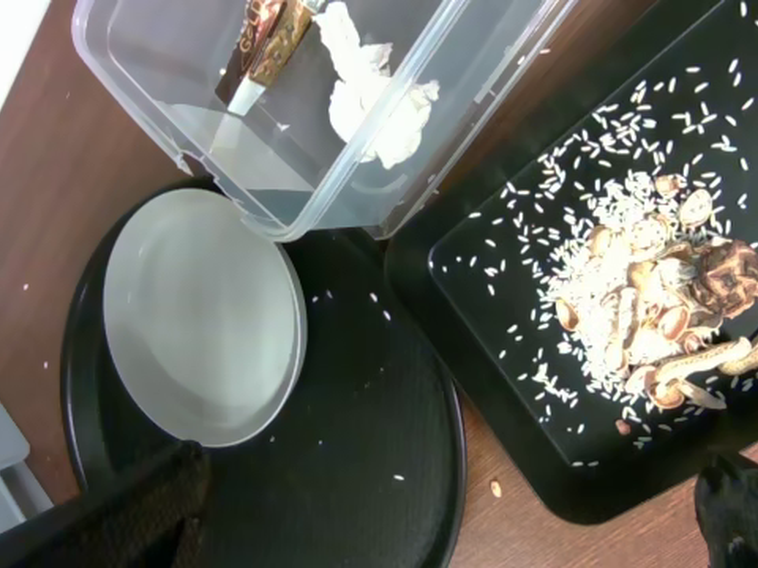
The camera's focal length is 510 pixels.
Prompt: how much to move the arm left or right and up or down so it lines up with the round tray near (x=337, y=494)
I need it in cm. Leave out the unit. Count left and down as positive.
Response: (8.0, 21.3)

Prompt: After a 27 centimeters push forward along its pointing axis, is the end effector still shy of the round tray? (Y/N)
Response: N

